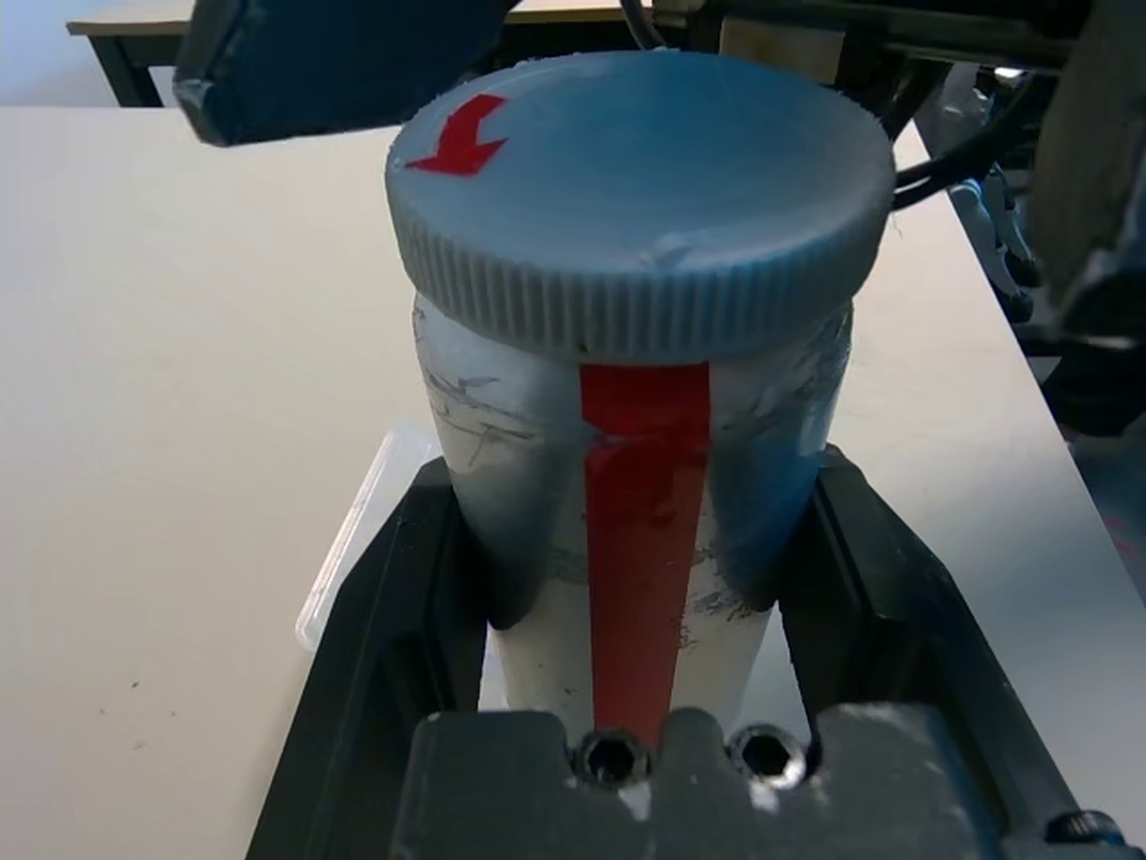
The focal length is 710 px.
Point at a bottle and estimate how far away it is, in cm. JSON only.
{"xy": [629, 466], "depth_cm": 7.3}
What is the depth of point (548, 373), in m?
0.067
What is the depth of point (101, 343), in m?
0.360
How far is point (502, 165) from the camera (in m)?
0.070
